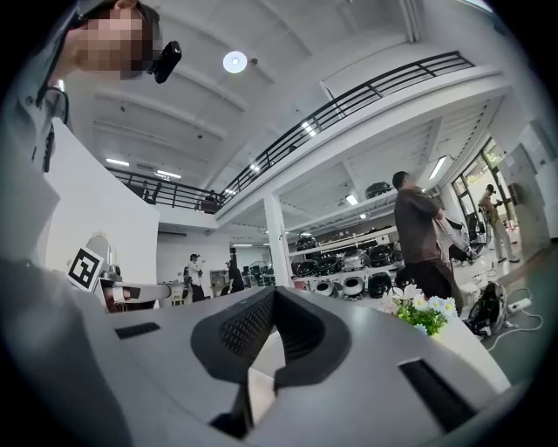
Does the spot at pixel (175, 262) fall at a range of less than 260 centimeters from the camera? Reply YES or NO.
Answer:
NO
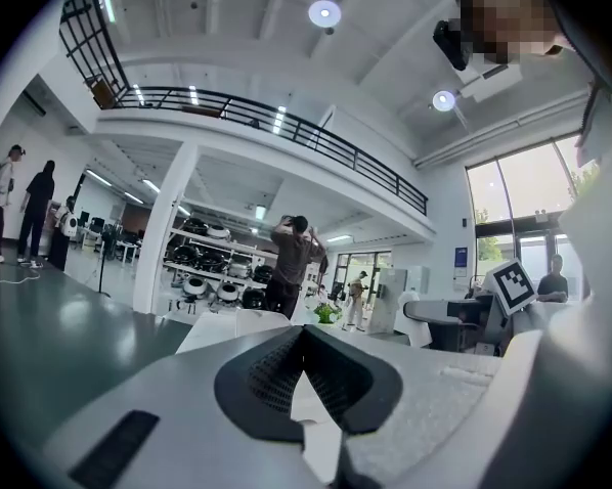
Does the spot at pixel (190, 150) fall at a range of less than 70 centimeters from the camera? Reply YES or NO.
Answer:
NO
